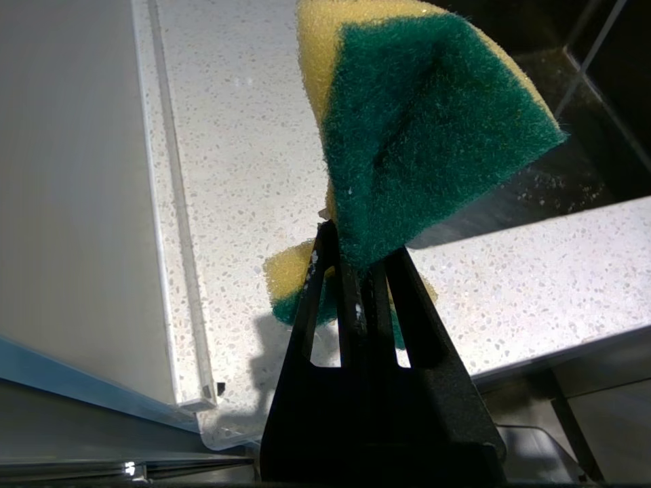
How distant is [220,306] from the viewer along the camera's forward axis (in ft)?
1.045

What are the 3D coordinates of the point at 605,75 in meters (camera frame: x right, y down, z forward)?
(0.428, -0.257, 0.677)

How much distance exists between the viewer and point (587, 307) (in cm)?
33.0

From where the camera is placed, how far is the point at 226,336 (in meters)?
0.309

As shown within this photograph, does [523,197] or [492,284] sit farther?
[523,197]

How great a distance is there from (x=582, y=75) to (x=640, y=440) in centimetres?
64.5

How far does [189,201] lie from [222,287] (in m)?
0.078

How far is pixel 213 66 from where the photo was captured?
0.402m

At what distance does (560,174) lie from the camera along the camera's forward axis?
2.059ft

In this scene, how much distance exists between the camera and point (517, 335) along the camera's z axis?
1.046 ft

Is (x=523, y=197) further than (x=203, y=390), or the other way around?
(x=523, y=197)

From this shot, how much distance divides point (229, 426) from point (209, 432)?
0.013 metres

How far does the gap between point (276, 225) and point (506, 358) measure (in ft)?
0.641

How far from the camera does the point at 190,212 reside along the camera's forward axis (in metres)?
0.349

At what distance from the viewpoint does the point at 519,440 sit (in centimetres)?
84.1

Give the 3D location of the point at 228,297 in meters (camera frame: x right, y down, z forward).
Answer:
(-0.071, 0.039, 0.322)

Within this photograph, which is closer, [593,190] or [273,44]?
[273,44]
